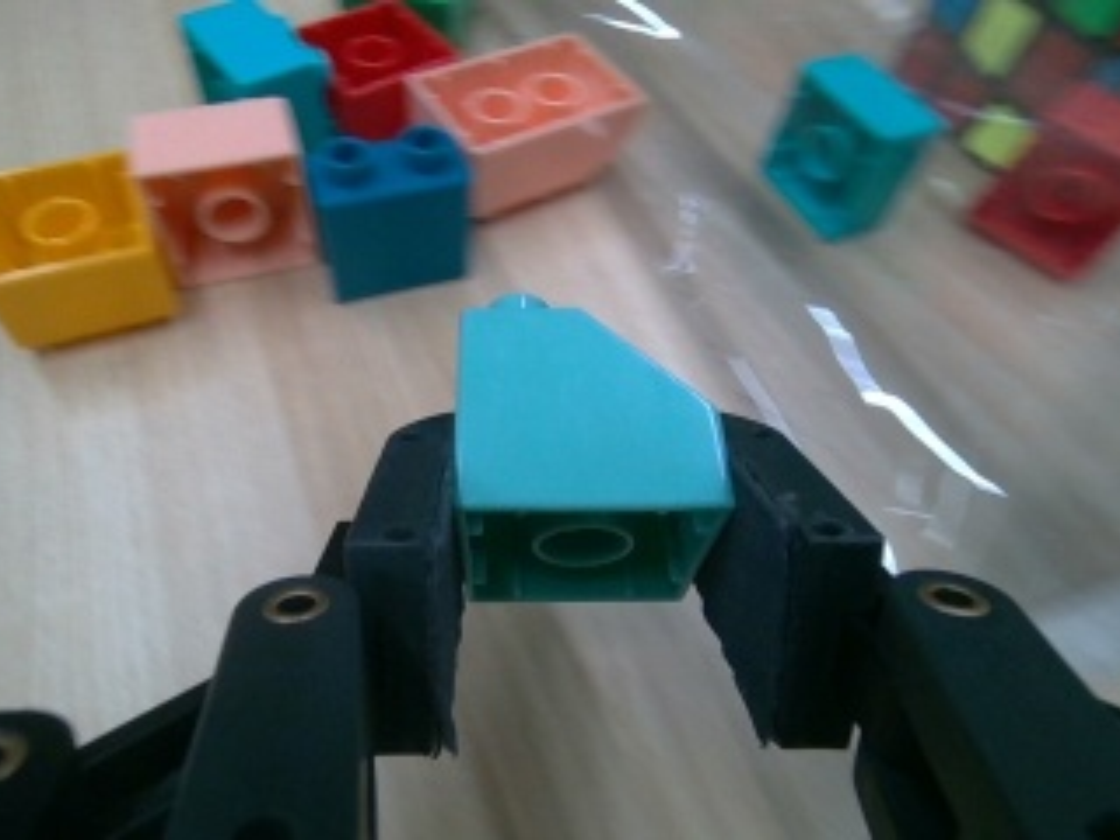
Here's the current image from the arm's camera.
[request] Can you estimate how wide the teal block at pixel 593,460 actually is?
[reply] 2.6 cm.
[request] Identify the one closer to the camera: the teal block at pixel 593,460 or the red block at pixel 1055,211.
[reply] The teal block.
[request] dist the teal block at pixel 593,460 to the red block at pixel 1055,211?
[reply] 17.5 cm.
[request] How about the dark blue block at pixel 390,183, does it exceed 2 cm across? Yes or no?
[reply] Yes.
